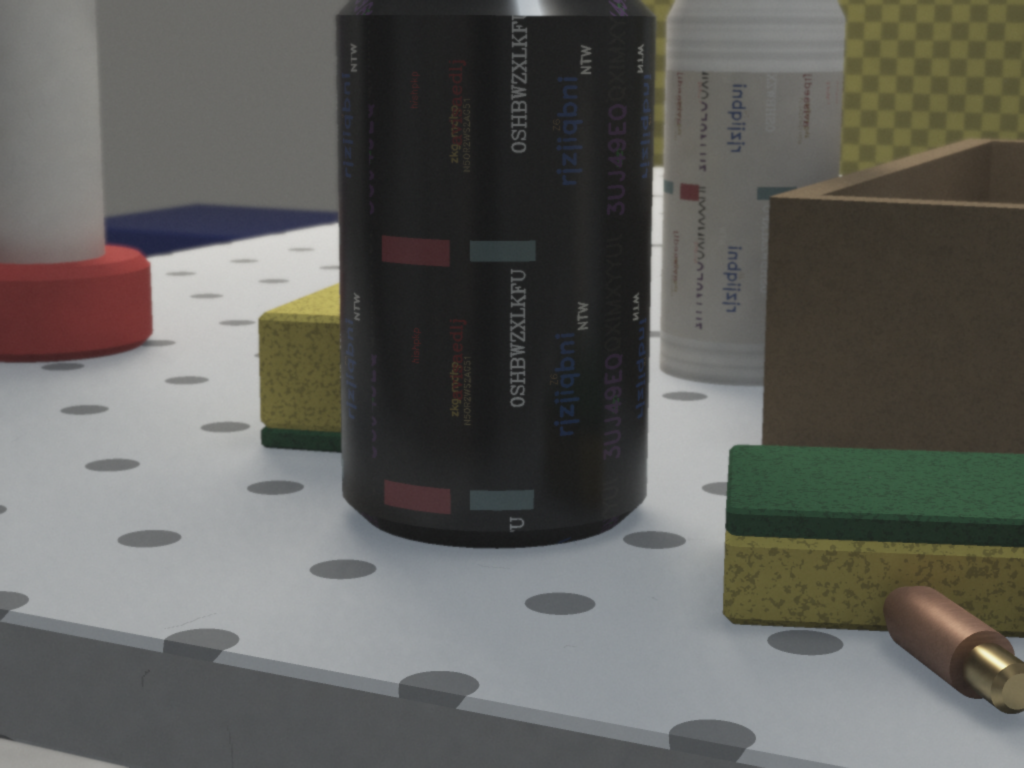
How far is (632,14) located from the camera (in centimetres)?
42.0

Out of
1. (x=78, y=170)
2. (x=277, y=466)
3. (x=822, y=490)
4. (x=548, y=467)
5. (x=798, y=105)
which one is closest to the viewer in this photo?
(x=822, y=490)

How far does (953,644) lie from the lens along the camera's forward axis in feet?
1.10

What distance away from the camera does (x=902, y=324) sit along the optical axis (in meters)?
0.51

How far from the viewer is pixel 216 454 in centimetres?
52.6

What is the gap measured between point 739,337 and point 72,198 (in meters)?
0.25

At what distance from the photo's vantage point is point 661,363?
0.65 meters

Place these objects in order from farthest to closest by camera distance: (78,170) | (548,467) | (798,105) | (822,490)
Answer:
1. (78,170)
2. (798,105)
3. (548,467)
4. (822,490)

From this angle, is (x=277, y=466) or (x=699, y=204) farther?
(x=699, y=204)

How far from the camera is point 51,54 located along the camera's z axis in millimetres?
660

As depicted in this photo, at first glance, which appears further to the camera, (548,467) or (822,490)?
(548,467)

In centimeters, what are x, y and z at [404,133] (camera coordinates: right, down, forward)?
(-2.5, -5.8, 41.4)

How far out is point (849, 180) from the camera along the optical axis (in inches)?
22.67

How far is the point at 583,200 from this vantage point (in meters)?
0.42

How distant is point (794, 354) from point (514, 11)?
165 mm

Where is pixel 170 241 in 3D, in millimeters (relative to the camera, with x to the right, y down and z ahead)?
(-432, -180, 2282)

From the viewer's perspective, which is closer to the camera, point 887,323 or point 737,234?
point 887,323

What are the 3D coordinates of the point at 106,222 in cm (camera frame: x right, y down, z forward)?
(-53.6, -21.4, 238.5)

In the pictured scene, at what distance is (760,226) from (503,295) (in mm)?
222

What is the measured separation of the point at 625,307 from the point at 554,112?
0.170ft

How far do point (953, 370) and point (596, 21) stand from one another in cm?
16.3

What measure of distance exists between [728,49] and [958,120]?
0.90m

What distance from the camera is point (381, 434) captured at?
43.3 centimetres
